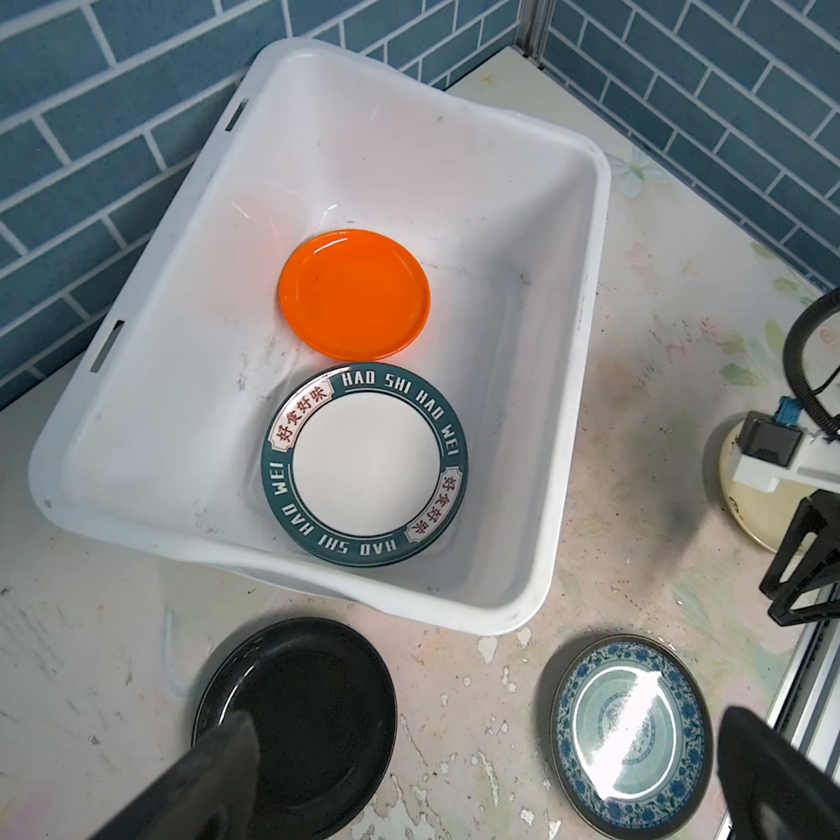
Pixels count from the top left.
Input: if the hand moves 11 centimetres straight ahead, does it still fall short of the teal patterned plate at 631,733
True or false?
Output: true
Input: what's the in-plane offset to the teal patterned plate at 631,733 from the tool tip's line
No need to be exact. Don't use digits.
Output: thirteen centimetres right, thirty-one centimetres down
Input: How much more forward travel do the fingers need to be level with the black plate at 304,675? No need to be exact. Don't use digits.
Output: twenty-one centimetres
Input: how far do the fingers have to go forward to get to the lettered plate at 365,470
No need to be exact. Don't use digits.
Output: thirty-two centimetres
